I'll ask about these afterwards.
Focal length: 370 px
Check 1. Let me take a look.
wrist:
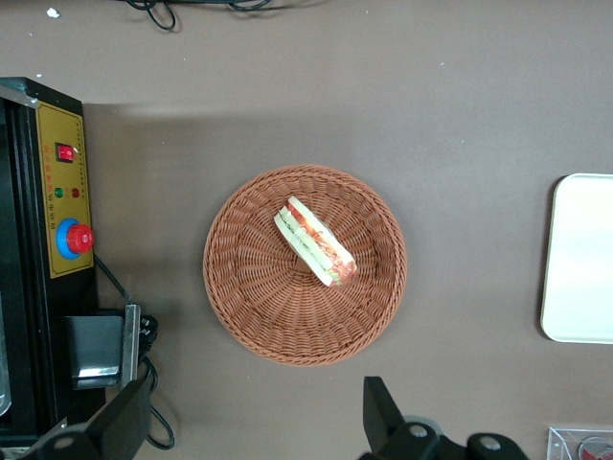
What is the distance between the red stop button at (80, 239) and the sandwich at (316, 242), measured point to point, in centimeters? ~33.0 centimetres.
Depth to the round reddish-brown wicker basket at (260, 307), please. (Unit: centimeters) ~58.0 centimetres.
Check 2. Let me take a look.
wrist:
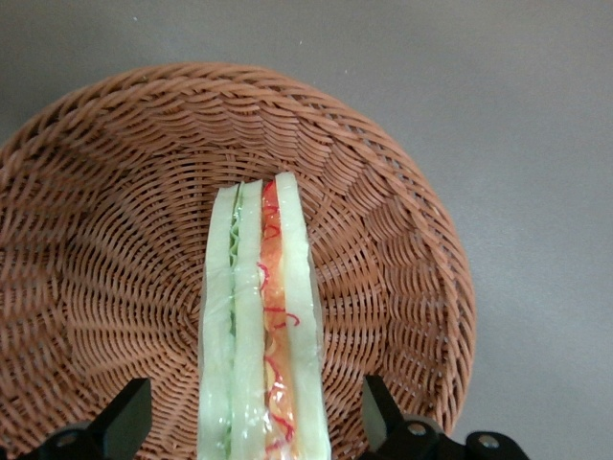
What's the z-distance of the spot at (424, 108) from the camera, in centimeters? ~23.7 centimetres.
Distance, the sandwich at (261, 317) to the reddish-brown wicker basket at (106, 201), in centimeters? ~14.1 centimetres.
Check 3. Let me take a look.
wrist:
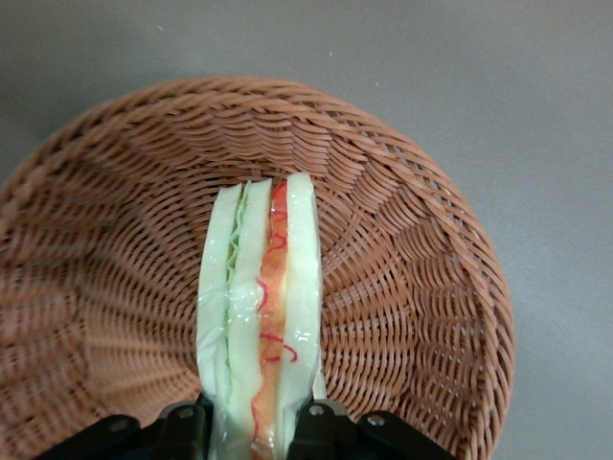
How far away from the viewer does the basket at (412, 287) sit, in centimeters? ~22.9 centimetres.
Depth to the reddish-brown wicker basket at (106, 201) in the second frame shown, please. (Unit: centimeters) ~23.3 centimetres.
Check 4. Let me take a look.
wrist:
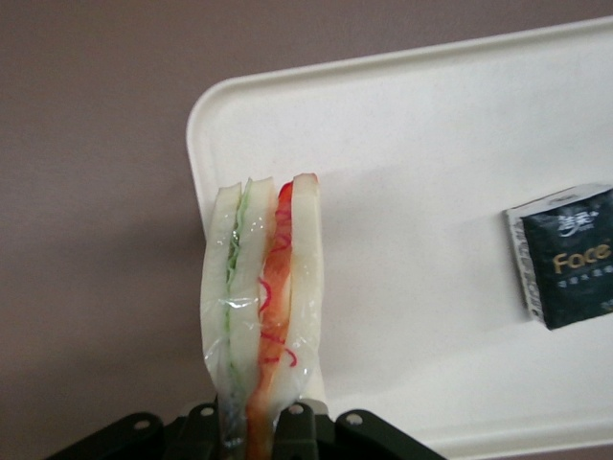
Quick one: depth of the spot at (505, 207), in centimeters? ~24.0 centimetres.
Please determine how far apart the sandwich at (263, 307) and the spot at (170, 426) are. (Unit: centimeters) ~4.6 centimetres.
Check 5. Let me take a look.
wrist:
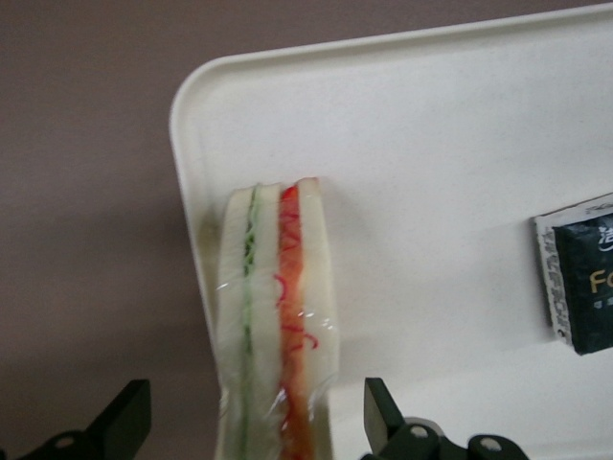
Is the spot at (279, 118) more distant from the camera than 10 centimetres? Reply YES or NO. YES.
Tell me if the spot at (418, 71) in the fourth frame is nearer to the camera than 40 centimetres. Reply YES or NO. YES.
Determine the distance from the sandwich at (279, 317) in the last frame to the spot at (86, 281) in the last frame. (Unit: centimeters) ~13.4 centimetres.
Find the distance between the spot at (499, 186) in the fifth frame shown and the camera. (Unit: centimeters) ~20.4 centimetres.
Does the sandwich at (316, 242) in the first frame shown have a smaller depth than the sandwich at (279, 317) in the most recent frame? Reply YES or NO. NO.
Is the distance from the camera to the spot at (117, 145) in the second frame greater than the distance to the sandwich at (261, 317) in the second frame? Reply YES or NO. YES.
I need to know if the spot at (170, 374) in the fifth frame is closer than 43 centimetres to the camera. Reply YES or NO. YES.
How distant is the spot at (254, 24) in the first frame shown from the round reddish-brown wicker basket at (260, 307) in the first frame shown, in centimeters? ~43.1 centimetres.
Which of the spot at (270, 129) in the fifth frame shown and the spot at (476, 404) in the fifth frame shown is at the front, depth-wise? The spot at (270, 129) in the fifth frame shown.
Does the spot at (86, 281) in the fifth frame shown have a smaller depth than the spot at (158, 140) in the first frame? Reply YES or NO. YES.
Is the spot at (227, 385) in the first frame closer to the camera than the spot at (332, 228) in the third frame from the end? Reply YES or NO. NO.
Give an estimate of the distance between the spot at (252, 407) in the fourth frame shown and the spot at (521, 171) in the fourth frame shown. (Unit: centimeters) ~21.6 centimetres.
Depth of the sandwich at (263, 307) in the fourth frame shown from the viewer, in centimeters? ~13.0 centimetres.
